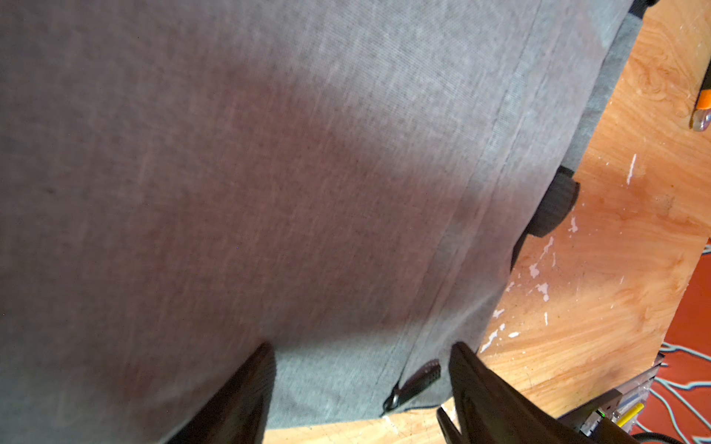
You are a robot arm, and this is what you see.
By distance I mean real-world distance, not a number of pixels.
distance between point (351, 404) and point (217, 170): 13.1 cm
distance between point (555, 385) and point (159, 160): 42.3 cm
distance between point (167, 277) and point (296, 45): 7.6 cm
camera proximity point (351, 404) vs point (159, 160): Point (159, 160)
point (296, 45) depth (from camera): 7.1 cm
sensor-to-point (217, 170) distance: 7.4 cm
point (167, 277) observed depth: 7.6 cm
